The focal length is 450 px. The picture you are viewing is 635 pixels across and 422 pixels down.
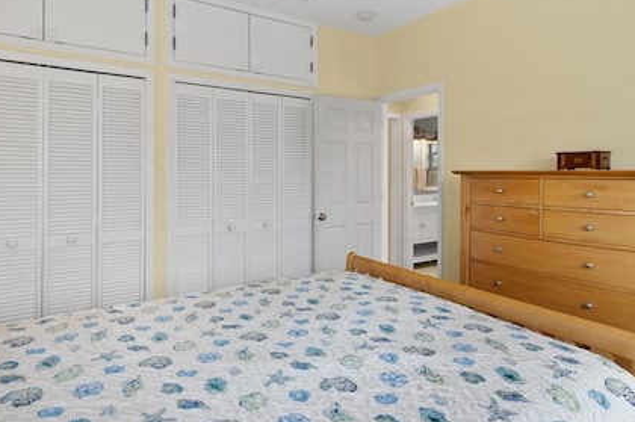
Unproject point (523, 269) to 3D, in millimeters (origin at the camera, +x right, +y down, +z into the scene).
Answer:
(1170, 329, 2490)

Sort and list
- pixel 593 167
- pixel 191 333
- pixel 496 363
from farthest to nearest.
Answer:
pixel 593 167, pixel 191 333, pixel 496 363

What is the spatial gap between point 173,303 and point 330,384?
113cm

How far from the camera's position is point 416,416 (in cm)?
112

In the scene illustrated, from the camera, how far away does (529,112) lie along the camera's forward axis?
2.94m

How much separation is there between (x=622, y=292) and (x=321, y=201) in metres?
2.38

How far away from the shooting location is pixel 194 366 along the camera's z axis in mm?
1487

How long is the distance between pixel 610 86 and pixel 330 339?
2.20 m

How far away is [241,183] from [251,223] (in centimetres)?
33

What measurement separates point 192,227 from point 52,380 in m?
2.12

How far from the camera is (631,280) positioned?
6.61 ft

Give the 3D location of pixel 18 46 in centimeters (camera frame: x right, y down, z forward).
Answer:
(-183, -102, 281)

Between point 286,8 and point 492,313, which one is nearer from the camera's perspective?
point 492,313

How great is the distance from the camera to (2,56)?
9.12 feet

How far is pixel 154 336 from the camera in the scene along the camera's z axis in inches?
69.4

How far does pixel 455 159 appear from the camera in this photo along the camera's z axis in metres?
3.52

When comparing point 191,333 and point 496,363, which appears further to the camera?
point 191,333

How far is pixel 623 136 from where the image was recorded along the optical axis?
2429 mm

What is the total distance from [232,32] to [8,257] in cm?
219

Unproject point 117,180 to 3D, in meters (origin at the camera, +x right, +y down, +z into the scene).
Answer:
(-1.38, -0.22, 3.18)

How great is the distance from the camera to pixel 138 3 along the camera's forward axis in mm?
3152

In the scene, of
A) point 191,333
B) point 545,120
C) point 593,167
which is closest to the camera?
point 191,333

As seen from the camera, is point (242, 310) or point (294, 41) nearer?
point (242, 310)
